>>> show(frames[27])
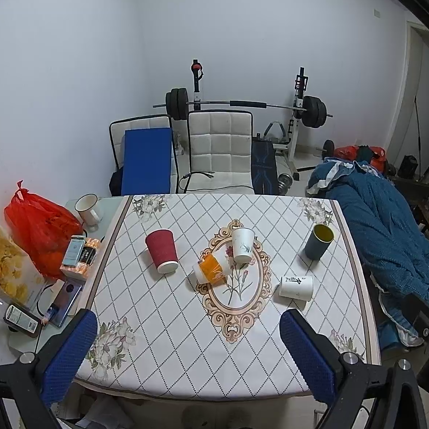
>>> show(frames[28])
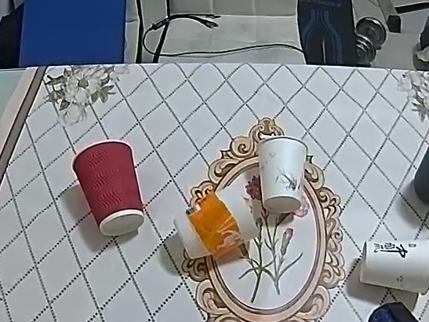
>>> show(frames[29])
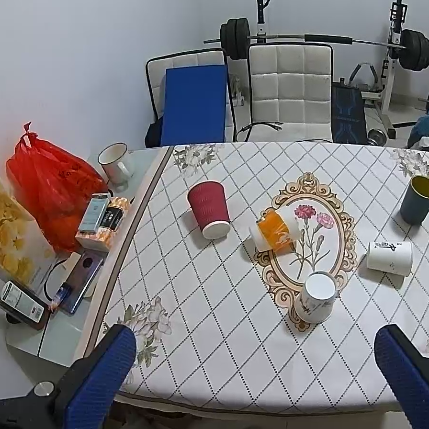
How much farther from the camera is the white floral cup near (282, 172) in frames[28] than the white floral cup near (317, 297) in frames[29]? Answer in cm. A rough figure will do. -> 17
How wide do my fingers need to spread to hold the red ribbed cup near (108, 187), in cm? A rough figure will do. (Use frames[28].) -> 7
